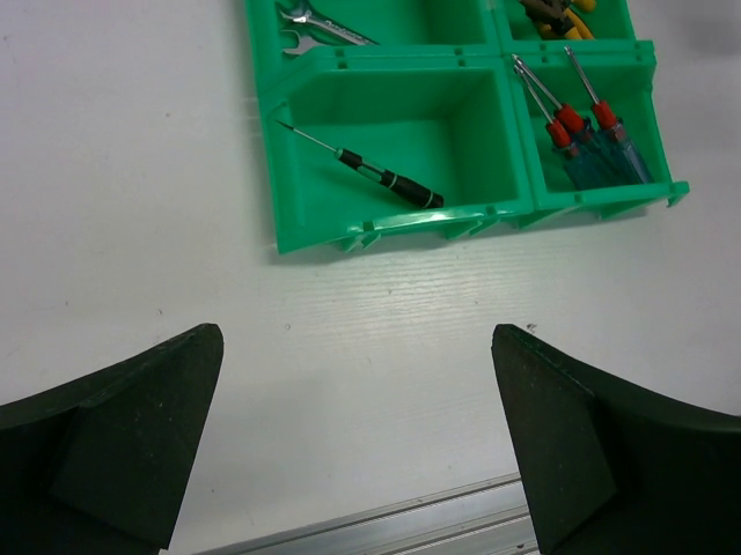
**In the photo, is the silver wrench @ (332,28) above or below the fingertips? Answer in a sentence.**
In the photo, the silver wrench @ (332,28) is above the fingertips.

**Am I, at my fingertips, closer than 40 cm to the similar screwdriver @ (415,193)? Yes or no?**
Yes

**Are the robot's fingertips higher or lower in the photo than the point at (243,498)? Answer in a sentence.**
In the photo, the robot's fingertips appear higher than the point at (243,498).

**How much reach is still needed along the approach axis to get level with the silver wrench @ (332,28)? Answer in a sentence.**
The fingertips would draw even with the silver wrench @ (332,28) after a forward move of 32.8 cm.

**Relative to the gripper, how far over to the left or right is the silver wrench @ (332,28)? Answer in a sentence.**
Measured sideways from the fingers, the position of the silver wrench @ (332,28) is 2.8 cm left.

